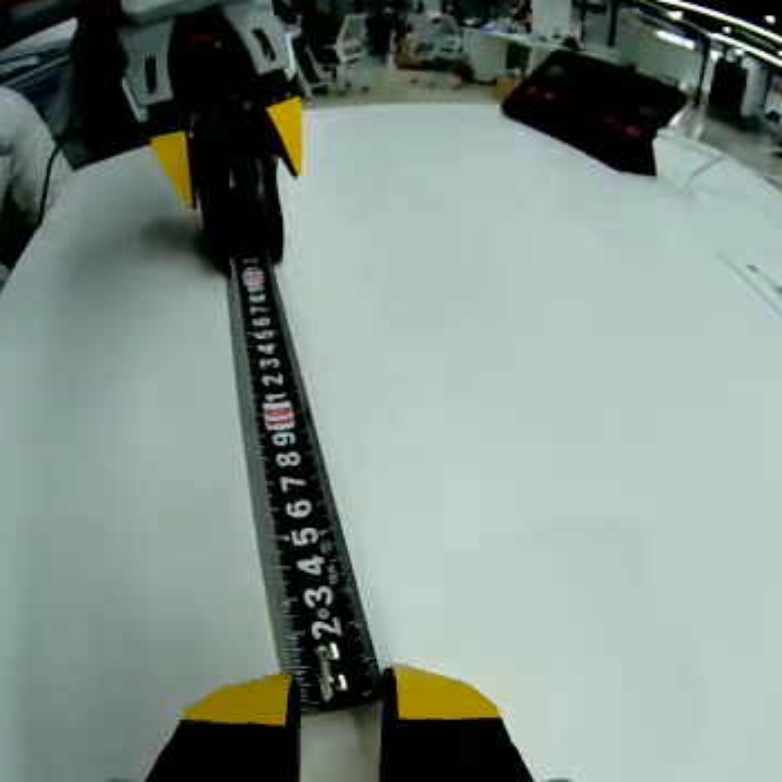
[request] I'm about to grab the black tape measure. How wide is it? (Unit: inches)
[reply] Approx. 1.0 inches.
